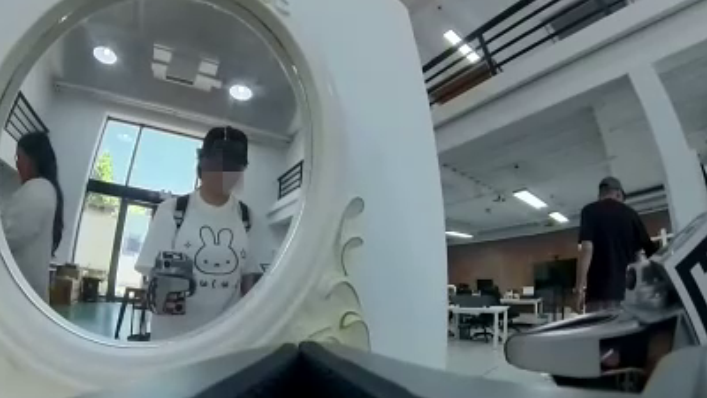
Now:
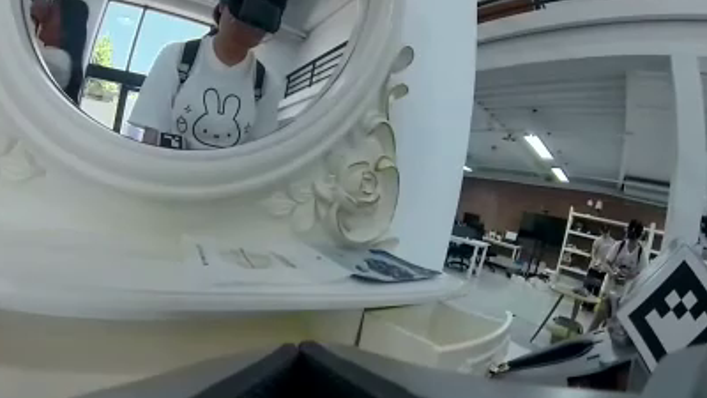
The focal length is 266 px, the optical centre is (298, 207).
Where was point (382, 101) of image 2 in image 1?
[337, 259]
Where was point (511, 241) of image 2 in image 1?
[530, 296]
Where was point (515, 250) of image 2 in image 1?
[536, 304]
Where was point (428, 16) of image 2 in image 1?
[380, 143]
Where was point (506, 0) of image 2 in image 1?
[466, 73]
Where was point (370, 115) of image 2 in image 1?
[326, 278]
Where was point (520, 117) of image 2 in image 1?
[505, 177]
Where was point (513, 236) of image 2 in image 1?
[530, 290]
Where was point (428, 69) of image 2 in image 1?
[388, 197]
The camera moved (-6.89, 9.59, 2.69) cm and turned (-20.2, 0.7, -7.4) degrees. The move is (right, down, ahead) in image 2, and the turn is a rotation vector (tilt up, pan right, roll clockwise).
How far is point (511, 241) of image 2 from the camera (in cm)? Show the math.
In image 1: (530, 296)
Lens distortion: too large to triangulate
Depth ≈ 576.6 cm
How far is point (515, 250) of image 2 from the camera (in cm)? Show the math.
In image 1: (536, 304)
Lens distortion: too large to triangulate
Depth ≈ 580.0 cm
